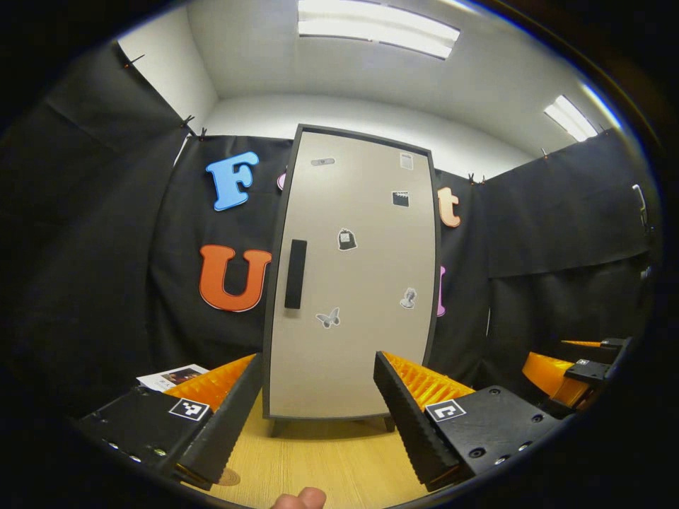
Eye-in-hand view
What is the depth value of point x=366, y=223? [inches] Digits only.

18.9

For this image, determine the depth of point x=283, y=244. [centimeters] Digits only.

43.8

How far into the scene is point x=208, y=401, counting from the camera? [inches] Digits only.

2.8

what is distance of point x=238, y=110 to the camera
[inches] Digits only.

53.0

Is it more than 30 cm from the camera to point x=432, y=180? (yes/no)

yes

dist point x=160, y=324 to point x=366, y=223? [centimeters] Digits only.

91.5

